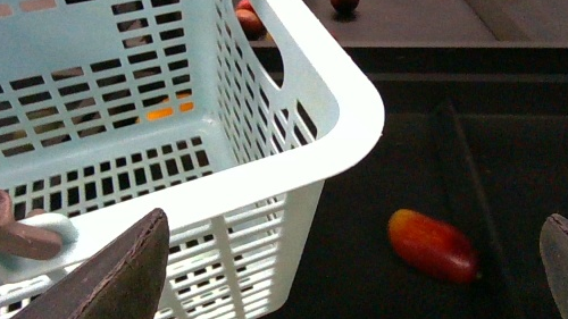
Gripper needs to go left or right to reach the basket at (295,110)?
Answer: Left, I think.
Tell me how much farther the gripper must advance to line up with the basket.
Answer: Something like 13.5 cm.
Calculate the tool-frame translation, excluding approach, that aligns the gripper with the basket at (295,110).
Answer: You'd move 2.0 cm left and 4.2 cm down.
